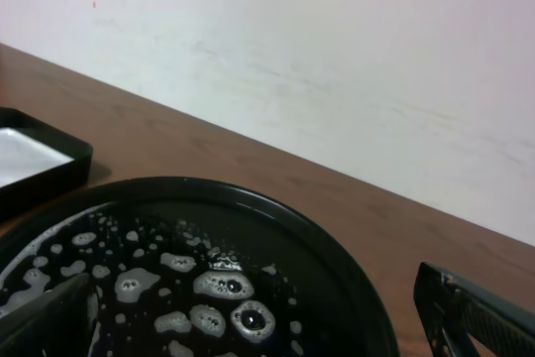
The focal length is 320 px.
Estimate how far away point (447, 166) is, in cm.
55.5
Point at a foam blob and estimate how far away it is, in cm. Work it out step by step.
Position in the image: (253, 318)
Edge pixels: (240, 305), (268, 338)
Size in pixels = sqrt((268 - 240)^2 + (338 - 305)^2) = 43 px
Actual size ≈ 3.7 cm
Depth = focal length * actual size / size in pixels = 320 * 3.7 / 43 = 27.5 cm
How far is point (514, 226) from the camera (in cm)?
55.3
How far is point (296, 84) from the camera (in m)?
0.593
